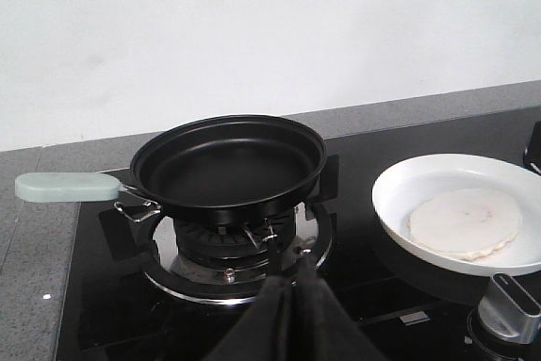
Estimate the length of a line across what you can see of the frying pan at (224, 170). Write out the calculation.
Actual size ≈ 22.1 cm
Edges: (16, 191), (325, 160)
Apparent size = sqrt((325 - 16)^2 + (191 - 160)^2) = 311 px
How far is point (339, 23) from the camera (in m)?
0.63
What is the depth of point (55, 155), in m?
0.59
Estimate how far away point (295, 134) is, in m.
0.44
